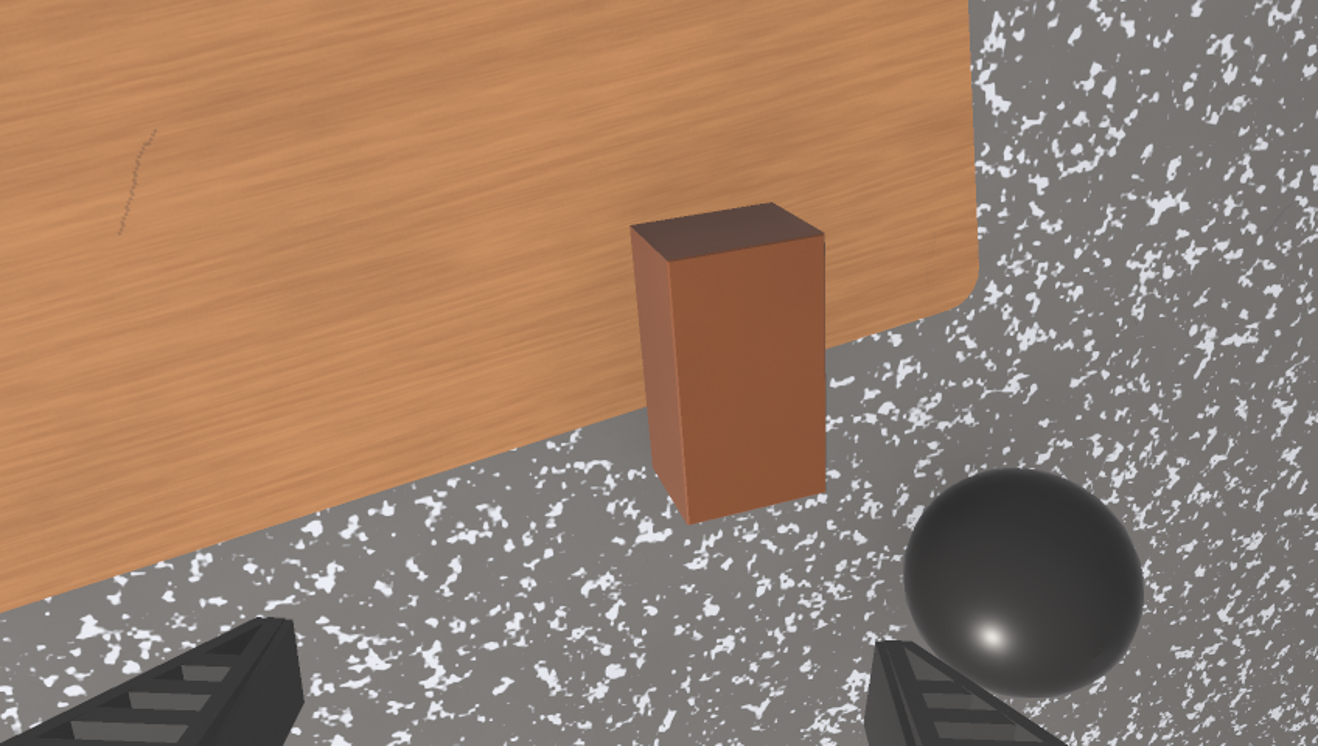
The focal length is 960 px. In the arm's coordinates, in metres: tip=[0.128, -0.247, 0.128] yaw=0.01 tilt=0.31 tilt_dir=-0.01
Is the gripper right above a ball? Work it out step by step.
Ball: at (1023, 583)
Where the gripper would land: (486, 384)
Offset right in the image: about 0.132 m
Offset up in the image: about -0.047 m
Image right, in the arm's axes = (cos(yaw), sin(yaw)) = (cos(0.01), sin(0.01)) = (1.000, 0.010)
Image up, in the arm's axes = (-sin(yaw), cos(yaw)) = (-0.010, 1.000)
Move = offset right * image right + offset up * image up = 0.132 * (1.000, 0.010) + (-0.047) * (-0.010, 1.000) = (0.132, -0.046) m
New position = tip + move = (0.128, -0.247) + (0.132, -0.046) = (0.260, -0.293) m
Distance to move = sqrt(0.132^2 + (-0.046)^2) = 0.140 m
Lined up (within 0.02 m)? 0.140 >= 0.02, so no
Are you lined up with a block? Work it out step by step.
Block: at (734, 358)
Where the gripper would land: (486, 384)
Offset right in the image: about 0.054 m
Offset up in the image: about 0.015 m
Image right, in the arm's axes = (cos(yaw), sin(yaw)) = (cos(0.01), sin(0.01)) = (1.000, 0.010)
Image up, in the arm's axes = (-sin(yaw), cos(yaw)) = (-0.010, 1.000)
Move = offset right * image right + offset up * image up = 0.054 * (1.000, 0.010) + 0.015 * (-0.010, 1.000) = (0.054, 0.016) m
New position = tip + move = (0.128, -0.247) + (0.054, 0.016) = (0.182, -0.231) m
Distance to move = sqrt(0.054^2 + 0.016^2) = 0.056 m
Lined up (within 0.02 m)? 0.056 >= 0.02, so no
